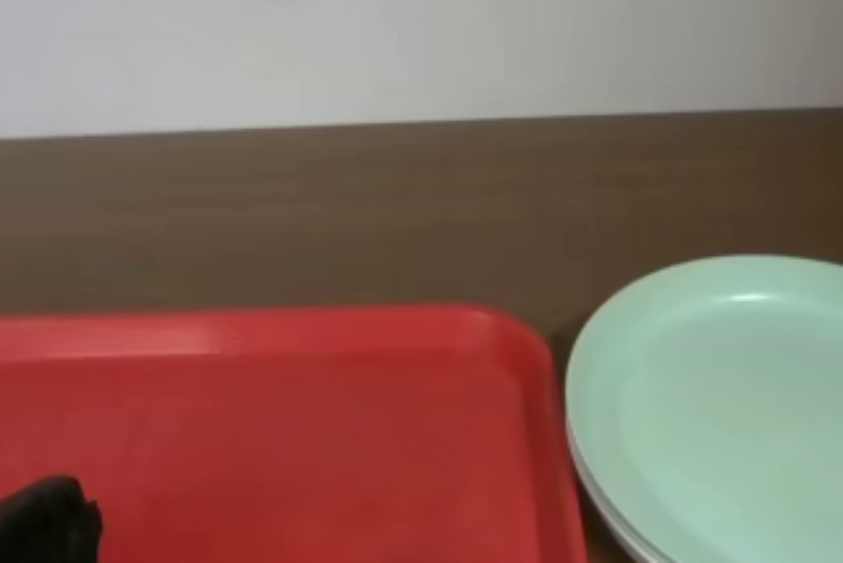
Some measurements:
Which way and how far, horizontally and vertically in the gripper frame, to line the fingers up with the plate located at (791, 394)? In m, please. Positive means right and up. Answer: [0.122, -0.144]
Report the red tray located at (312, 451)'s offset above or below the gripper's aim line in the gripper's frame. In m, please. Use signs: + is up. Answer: -0.154
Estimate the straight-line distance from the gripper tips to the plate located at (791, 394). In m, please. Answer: 0.289
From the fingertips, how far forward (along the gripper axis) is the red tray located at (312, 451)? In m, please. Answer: 0.193
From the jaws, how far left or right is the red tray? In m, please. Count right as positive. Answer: -0.073
